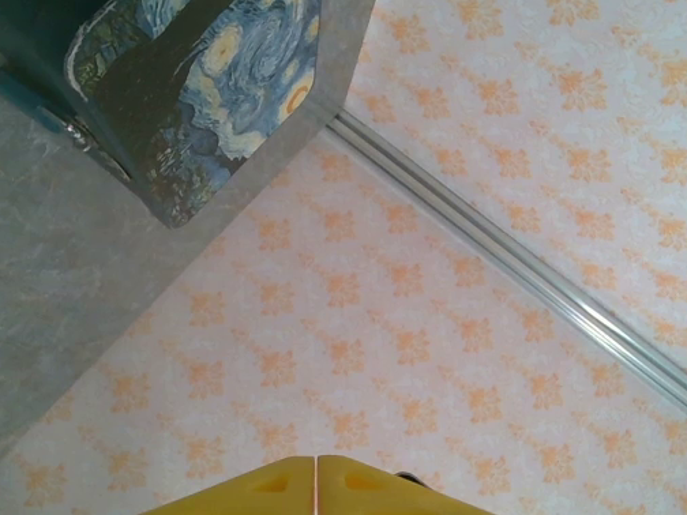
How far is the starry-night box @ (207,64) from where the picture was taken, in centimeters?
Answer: 21.7 cm.
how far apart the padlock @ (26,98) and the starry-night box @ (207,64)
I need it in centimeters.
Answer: 8.2 cm.
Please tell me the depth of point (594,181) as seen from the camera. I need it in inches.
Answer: 24.5 in.
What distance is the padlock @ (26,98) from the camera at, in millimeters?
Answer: 224 mm.
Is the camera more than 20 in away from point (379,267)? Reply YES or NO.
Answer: YES.
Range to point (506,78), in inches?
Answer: 23.3 in.
